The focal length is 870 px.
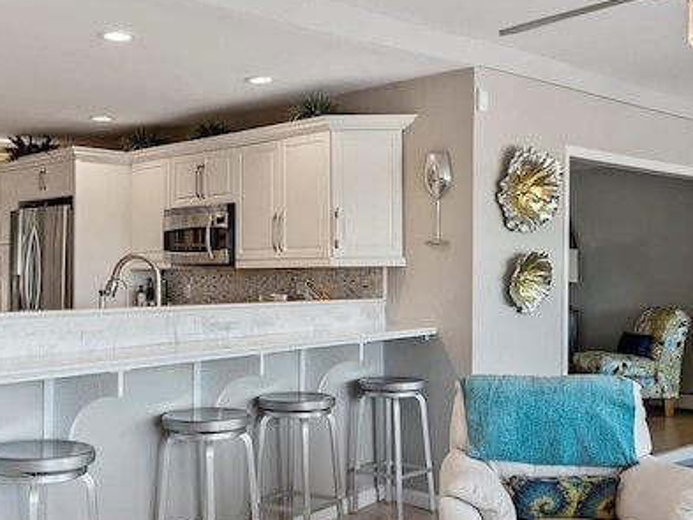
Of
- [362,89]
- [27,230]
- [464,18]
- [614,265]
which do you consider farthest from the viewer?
[614,265]

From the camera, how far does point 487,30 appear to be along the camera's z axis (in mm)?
4726

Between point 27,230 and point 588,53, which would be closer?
point 588,53

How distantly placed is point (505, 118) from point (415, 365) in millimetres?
1526

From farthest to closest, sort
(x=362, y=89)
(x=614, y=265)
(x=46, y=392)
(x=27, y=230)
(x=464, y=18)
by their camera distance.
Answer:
1. (x=614, y=265)
2. (x=27, y=230)
3. (x=362, y=89)
4. (x=464, y=18)
5. (x=46, y=392)

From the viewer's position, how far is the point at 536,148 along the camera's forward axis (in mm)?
5337

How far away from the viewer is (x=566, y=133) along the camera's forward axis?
5600mm

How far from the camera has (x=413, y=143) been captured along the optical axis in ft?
17.0

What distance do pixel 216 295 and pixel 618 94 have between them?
10.4ft

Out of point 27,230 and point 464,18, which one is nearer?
point 464,18

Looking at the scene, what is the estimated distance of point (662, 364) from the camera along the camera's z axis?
7969 mm

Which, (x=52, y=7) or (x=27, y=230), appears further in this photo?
(x=27, y=230)

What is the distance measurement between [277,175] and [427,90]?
1.07 meters

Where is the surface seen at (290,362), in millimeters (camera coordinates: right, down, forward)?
(-296, 535, 4548)

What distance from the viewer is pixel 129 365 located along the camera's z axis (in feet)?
10.3

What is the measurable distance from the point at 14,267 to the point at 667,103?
207 inches

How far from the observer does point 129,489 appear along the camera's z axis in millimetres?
3611

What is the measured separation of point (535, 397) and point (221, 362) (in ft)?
4.77

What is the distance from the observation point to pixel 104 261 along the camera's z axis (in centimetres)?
663

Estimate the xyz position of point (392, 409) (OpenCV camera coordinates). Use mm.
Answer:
(259, 852, 4967)

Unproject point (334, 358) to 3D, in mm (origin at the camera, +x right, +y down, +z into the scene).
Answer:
(-70, 545, 4814)

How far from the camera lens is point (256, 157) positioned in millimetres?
5631

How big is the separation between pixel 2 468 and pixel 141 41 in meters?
2.33
